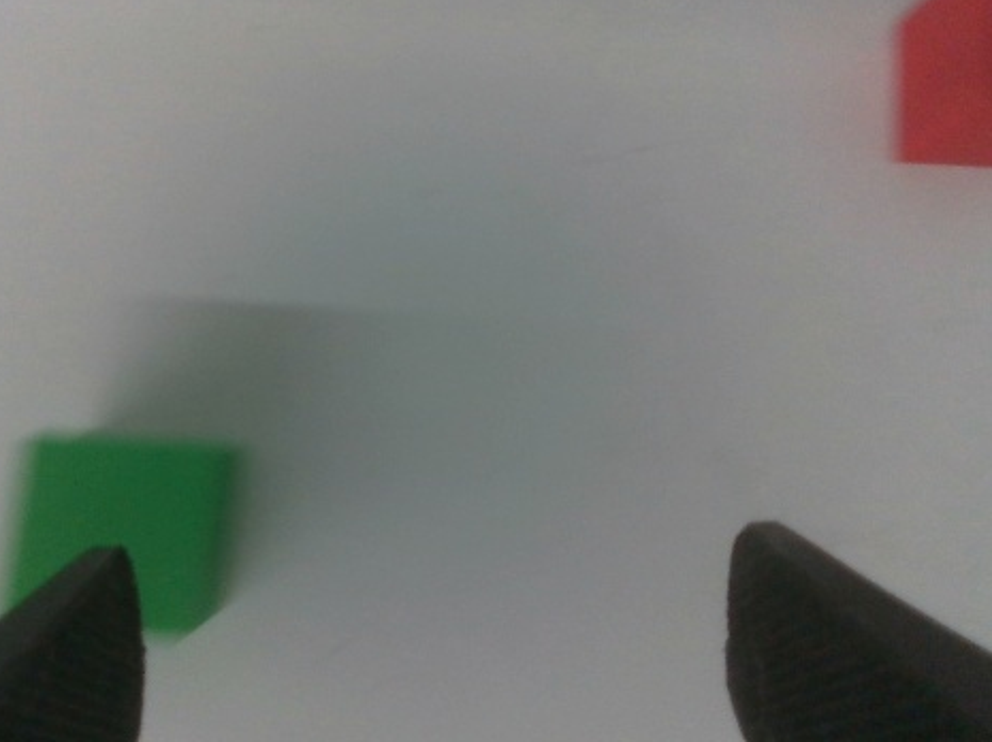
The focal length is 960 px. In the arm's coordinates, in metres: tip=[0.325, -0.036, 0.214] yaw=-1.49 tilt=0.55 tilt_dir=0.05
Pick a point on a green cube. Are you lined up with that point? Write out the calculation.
Green cube: at (131, 493)
Going straight down, the gripper lands at: (430, 551)
Error right in the image ~ -0.080 m
Error up in the image ~ 0.020 m
Image right, in the arm's axes = (cos(yaw), sin(yaw)) = (cos(-1.49), sin(-1.49)) = (0.081, -0.997)
Image up, in the arm's axes = (-sin(yaw), cos(yaw)) = (0.997, 0.081)
Move = error right * image right + error up * image up = -0.080 * (0.081, -0.997) + 0.020 * (0.997, 0.081) = (0.013, 0.081) m
Goal = tip + move = (0.325, -0.036) + (0.013, 0.081) = (0.338, 0.045) m
Length of the move = sqrt(0.013**2 + 0.081**2) = 0.082 m
Lined up (within 0.02 m)? 0.082 >= 0.02, so no
